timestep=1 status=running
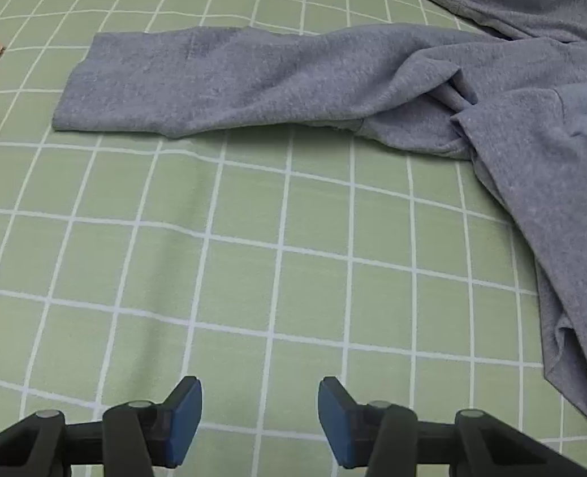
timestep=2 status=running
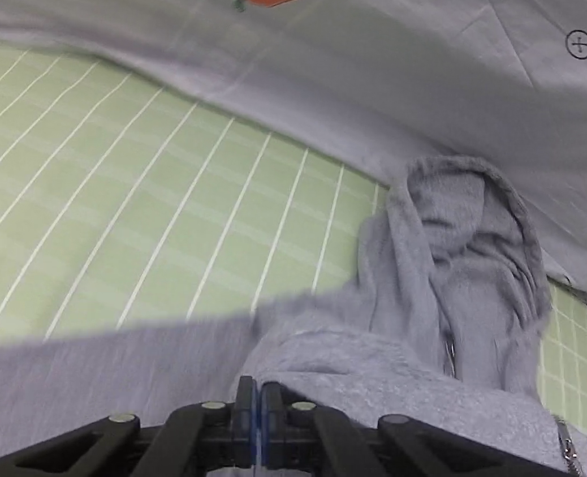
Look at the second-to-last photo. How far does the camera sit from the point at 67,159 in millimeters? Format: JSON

{"result_mm": 220}

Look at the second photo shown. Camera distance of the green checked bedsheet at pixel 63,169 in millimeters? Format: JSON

{"result_mm": 293}

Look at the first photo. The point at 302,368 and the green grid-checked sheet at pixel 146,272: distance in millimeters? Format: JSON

{"result_mm": 90}

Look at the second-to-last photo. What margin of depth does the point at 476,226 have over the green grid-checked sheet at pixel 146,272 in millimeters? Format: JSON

{"result_mm": 53}

